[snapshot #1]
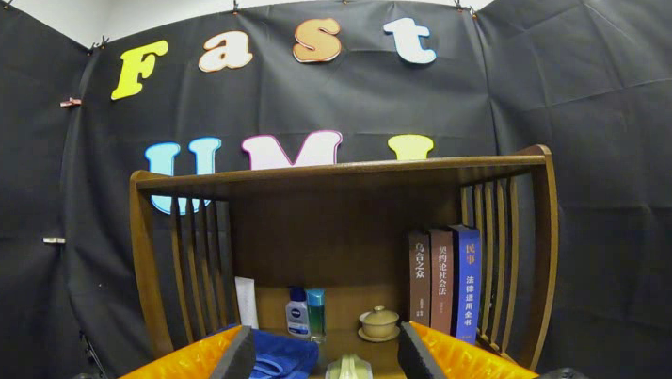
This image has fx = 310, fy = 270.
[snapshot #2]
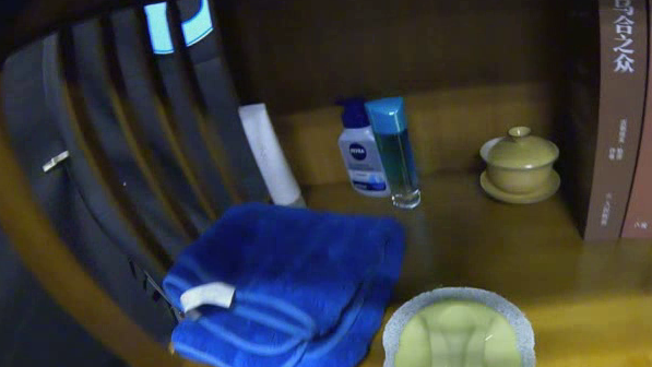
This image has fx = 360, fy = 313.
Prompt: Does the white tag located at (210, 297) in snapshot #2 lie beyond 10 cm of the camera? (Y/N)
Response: Y

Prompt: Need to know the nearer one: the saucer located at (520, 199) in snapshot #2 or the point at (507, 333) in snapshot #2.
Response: the point at (507, 333) in snapshot #2

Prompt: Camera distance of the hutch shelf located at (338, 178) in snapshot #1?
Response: about 38.3 cm

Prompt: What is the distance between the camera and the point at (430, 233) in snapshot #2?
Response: about 34.1 cm

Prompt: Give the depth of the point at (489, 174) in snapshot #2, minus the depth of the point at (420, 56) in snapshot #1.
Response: -87.5 cm

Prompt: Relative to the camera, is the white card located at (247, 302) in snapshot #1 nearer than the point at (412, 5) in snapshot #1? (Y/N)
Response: Y

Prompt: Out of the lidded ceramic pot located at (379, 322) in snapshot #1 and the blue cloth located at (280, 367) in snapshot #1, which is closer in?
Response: the blue cloth

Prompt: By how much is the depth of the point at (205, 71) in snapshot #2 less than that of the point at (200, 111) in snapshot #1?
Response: 71.1 cm

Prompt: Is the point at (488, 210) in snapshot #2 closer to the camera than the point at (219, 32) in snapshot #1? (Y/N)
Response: Y

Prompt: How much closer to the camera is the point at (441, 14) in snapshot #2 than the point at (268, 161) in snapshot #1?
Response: 72.3 cm

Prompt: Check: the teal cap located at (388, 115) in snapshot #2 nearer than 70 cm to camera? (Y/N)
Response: Y

